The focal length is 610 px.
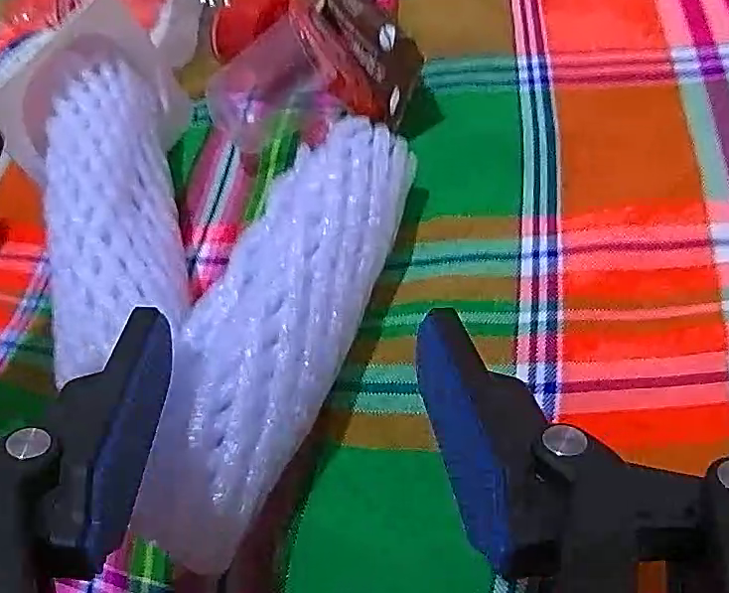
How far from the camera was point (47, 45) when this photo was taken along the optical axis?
0.157 metres

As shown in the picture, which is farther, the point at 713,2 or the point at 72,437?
the point at 713,2

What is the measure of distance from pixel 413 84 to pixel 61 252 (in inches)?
4.37

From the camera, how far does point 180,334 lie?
131mm

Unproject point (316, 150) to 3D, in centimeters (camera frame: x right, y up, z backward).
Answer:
(-1.2, 3.7, -15.1)

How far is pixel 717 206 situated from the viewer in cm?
14.3

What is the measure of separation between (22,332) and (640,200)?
19.2cm

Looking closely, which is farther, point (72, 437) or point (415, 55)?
point (415, 55)

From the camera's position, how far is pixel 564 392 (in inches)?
5.23

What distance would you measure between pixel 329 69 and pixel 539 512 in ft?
0.430

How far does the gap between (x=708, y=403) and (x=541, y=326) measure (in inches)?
1.78

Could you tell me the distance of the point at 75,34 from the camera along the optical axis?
0.162m

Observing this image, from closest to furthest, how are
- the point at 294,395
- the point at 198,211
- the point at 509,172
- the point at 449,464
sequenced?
the point at 449,464 < the point at 294,395 < the point at 509,172 < the point at 198,211

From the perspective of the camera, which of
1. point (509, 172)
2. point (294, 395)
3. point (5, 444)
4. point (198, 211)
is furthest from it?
point (198, 211)

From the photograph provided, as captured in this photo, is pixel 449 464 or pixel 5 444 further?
pixel 449 464

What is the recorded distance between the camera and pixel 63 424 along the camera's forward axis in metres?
0.081

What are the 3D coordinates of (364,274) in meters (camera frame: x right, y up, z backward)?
(0.000, 0.005, -0.143)

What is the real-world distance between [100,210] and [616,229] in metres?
0.135

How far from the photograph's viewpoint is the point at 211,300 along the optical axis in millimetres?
133

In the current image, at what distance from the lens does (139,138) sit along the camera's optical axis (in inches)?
6.81

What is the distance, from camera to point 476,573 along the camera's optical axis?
119 mm

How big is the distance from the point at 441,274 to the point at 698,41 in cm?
11.6

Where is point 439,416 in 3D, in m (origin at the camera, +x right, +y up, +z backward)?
(0.014, -0.022, -0.109)
